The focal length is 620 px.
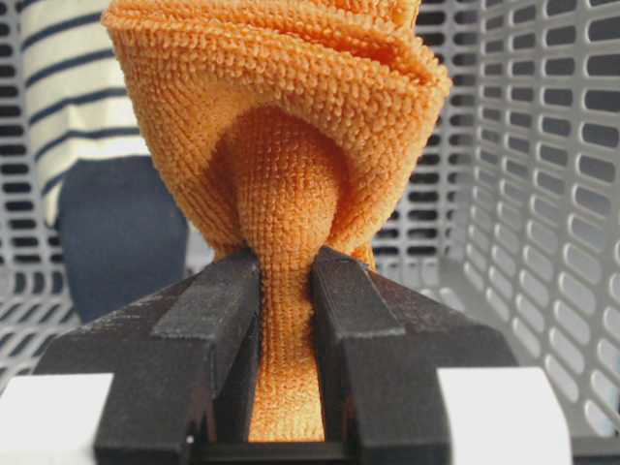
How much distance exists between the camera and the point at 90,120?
32.0cm

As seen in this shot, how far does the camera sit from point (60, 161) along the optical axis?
1.088 ft

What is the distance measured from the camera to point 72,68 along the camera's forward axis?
315mm

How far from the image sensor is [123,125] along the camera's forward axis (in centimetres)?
32.2

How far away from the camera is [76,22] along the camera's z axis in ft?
1.018

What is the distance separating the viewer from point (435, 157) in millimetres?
451

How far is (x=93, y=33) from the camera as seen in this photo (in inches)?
12.21

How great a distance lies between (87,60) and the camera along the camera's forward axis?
0.314 m

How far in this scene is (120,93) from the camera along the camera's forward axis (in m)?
0.317
